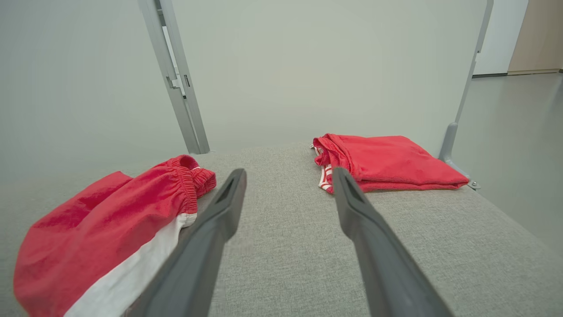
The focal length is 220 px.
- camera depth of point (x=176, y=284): 56 mm
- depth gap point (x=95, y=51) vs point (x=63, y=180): 189 mm
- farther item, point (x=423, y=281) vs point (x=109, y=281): Point (x=109, y=281)
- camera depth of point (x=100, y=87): 647 mm
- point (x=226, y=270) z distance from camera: 218 mm
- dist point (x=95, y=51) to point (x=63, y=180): 410 mm
